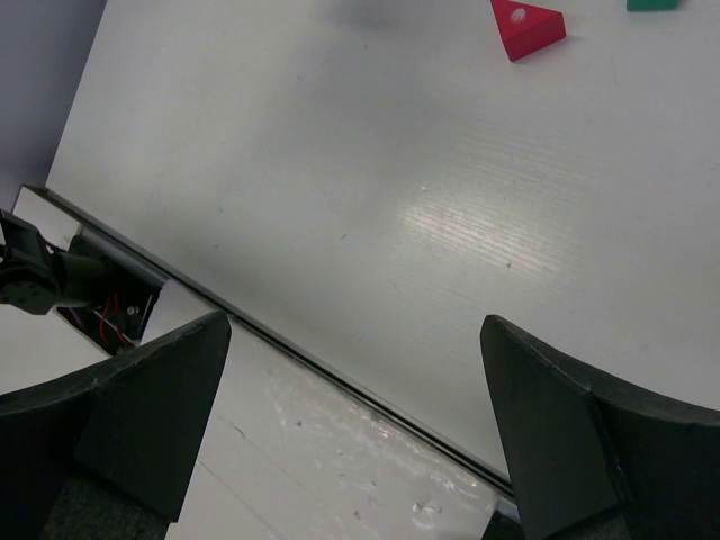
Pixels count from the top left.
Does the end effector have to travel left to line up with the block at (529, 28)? no
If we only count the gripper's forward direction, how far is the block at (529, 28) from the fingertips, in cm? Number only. 24.4
